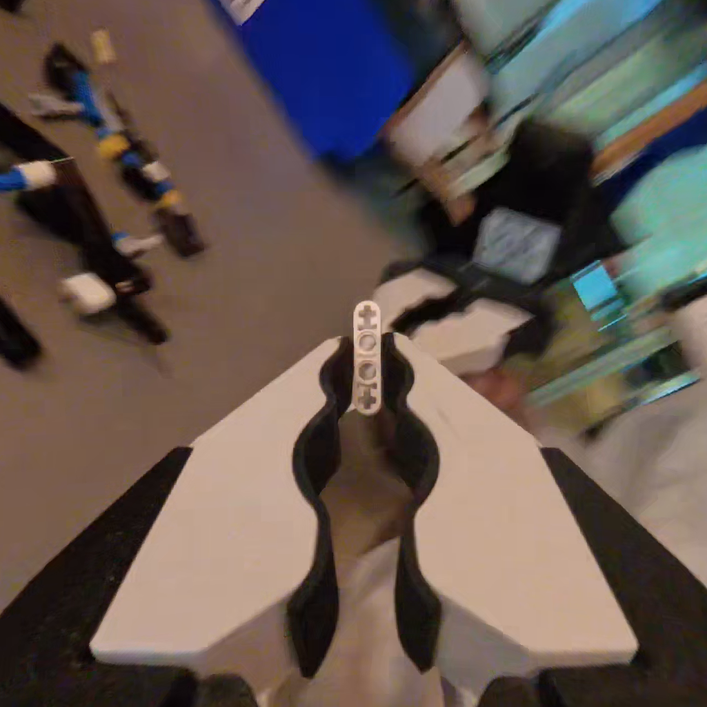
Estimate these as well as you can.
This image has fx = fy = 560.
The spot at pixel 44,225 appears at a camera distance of 0.20 metres.
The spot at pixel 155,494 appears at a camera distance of 0.09 metres.
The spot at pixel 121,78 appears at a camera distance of 0.30 metres.
